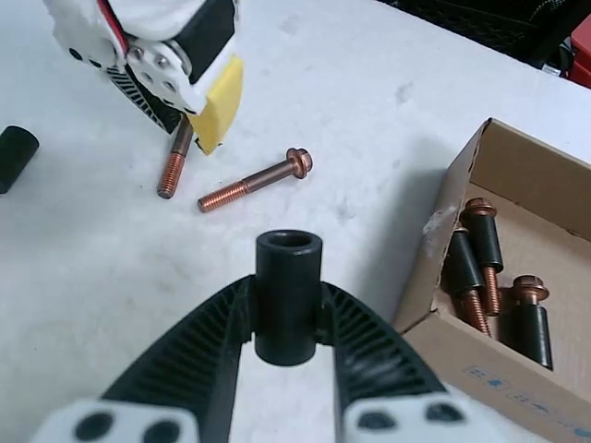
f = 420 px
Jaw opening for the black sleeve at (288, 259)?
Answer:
The black sleeve at (288, 259): about 2.0 cm.
